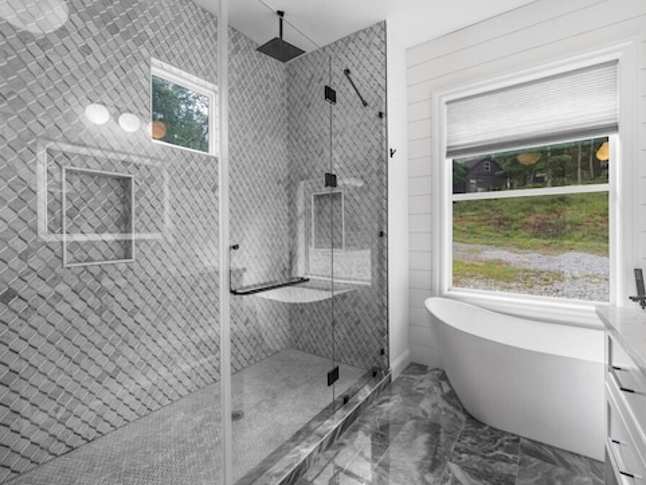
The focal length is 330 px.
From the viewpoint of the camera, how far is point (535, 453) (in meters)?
1.82

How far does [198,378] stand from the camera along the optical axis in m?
1.52

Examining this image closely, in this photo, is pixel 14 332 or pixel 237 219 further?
pixel 237 219

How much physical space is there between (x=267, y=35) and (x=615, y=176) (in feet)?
7.99

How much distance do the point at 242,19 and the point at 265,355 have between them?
5.84ft

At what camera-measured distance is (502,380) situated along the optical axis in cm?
192

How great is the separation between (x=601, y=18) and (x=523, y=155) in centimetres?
96

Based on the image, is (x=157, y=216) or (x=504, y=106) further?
(x=504, y=106)

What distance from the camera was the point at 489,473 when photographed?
5.56 feet

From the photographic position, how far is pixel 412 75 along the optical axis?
286 cm

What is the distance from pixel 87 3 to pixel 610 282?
319cm

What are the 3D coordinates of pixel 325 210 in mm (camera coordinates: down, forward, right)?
(-227, 2198, 16)

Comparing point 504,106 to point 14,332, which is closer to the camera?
point 14,332

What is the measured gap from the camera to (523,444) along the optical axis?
1.89 metres

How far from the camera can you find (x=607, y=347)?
1365 millimetres

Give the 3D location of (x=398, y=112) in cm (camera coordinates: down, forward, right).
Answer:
(-113, 276, 64)

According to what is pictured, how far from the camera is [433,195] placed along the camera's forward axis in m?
2.82

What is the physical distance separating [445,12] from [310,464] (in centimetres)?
312

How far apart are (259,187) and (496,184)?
6.65 ft

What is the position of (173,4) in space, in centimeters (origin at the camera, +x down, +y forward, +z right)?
(-104, 137, -65)

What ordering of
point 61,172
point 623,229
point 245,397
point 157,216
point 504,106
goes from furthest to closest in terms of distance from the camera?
point 504,106, point 623,229, point 245,397, point 157,216, point 61,172

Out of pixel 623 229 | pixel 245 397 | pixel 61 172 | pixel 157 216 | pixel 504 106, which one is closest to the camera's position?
pixel 61 172

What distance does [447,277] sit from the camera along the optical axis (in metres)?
2.84
